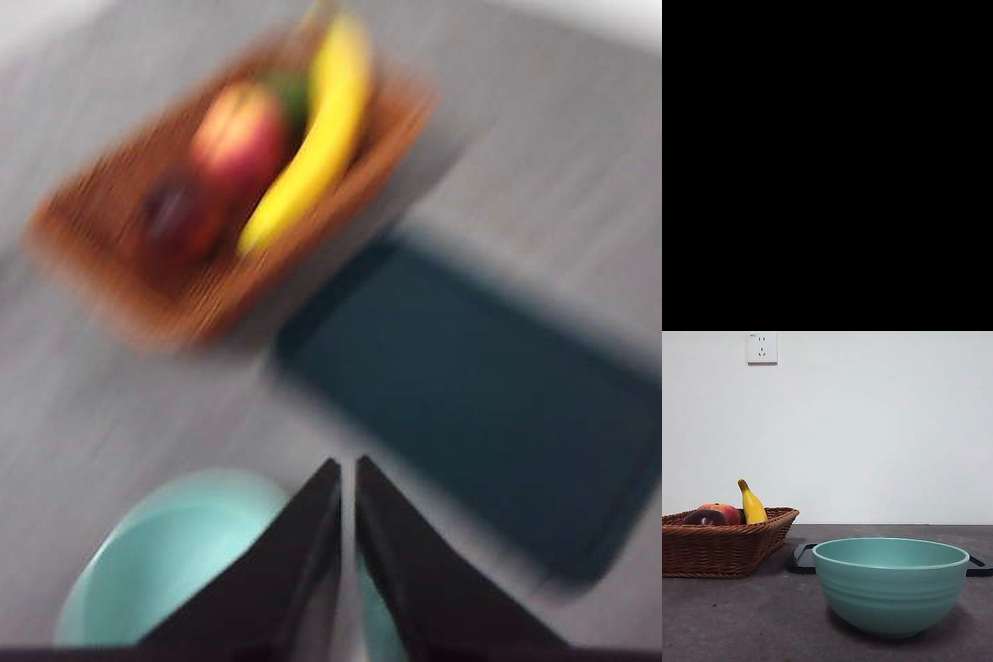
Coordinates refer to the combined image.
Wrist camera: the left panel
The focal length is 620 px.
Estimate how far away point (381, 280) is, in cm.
49.9
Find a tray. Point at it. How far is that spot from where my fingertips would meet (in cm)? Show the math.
Where the fingertips would meet: at (350, 478), depth ≈ 12.3 cm
Tray: at (485, 400), depth ≈ 42.6 cm
Ahead = object depth - fingertip depth = 42.6 - 12.3 = 30.3 cm
Right of the fingertips ≈ 9.6 cm
Down from the fingertips ≈ 1.9 cm
Total distance = sqrt(ahead^2 + right^2 + down^2) = sqrt(30.3^2 + 9.6^2 + 1.9^2) = 31.8 cm
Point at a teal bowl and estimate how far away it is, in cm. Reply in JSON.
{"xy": [170, 565], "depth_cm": 36.1}
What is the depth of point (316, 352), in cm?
46.2
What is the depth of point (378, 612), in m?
0.094
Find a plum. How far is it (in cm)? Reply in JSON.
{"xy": [178, 213], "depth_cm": 47.1}
